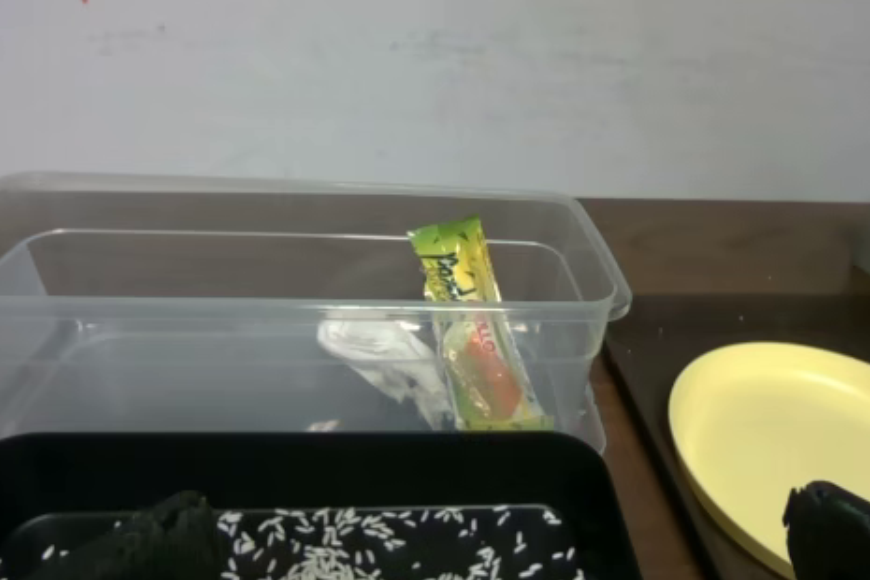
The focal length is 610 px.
(1) Compared with the jaws, is the yellow-green plate at pixel [790, 416] on the left or the right?
Solution: I'd say right.
(2) gripper pushed 20in where it points... still short of the yellow-green plate at pixel [790, 416]?
Solution: No
(3) To get my fingers lined up with the black tray at pixel [38, 491], which way and how far do I move sideways?
Solution: That's 7.7in to the left.
(4) Is the black tray at pixel [38, 491] beyond where the jaws end up after a 2.4in advance along their pointing direction?
Solution: Yes
